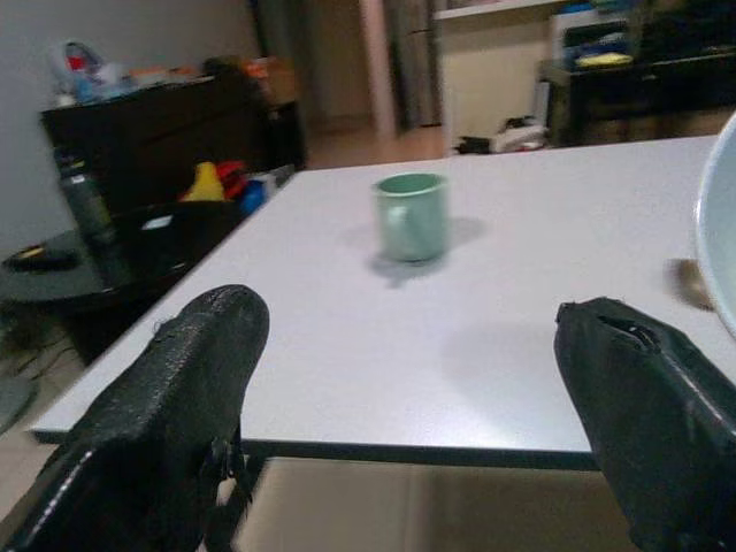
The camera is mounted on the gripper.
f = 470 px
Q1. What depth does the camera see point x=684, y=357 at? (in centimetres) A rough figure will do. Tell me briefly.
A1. 7 cm, roughly.

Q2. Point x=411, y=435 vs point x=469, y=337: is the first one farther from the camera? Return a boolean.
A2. false

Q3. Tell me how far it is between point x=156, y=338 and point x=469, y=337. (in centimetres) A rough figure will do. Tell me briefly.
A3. About 34 cm.

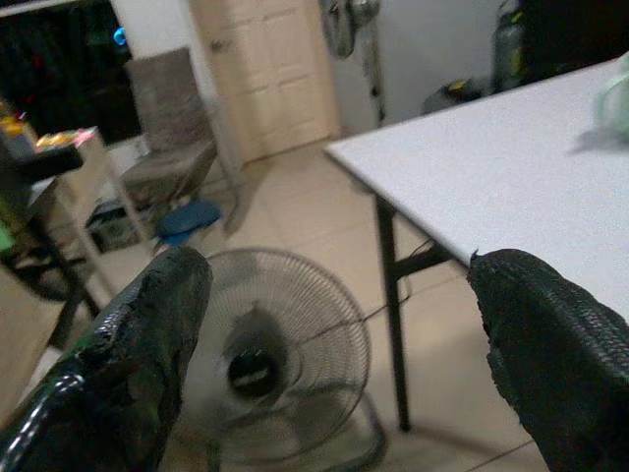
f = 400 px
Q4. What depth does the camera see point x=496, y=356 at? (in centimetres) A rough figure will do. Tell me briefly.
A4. 9 cm, roughly.

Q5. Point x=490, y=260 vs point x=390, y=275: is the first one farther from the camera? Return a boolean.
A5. false

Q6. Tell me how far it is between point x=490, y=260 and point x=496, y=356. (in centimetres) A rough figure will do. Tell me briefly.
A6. About 2 cm.

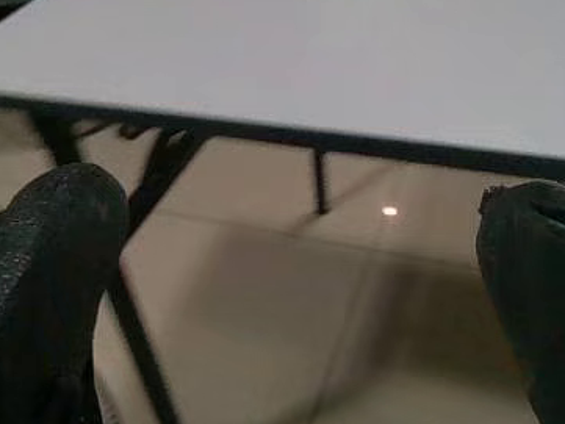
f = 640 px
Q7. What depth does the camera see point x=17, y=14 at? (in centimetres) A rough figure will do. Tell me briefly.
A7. 56 cm, roughly.

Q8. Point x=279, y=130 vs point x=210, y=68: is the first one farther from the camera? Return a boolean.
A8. false

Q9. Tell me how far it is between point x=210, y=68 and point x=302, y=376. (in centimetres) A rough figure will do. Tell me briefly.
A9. About 68 cm.

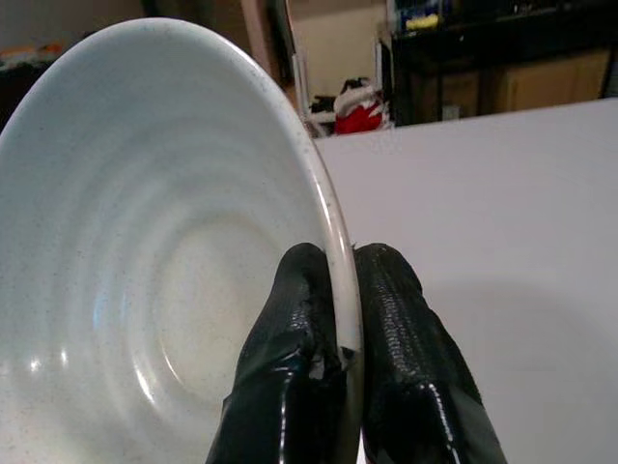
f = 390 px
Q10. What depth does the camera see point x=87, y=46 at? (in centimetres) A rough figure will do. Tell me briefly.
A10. 11 cm, roughly.

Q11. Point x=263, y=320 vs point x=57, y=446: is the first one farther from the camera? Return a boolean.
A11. false

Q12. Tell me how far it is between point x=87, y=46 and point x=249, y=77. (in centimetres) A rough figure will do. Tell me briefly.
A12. About 6 cm.

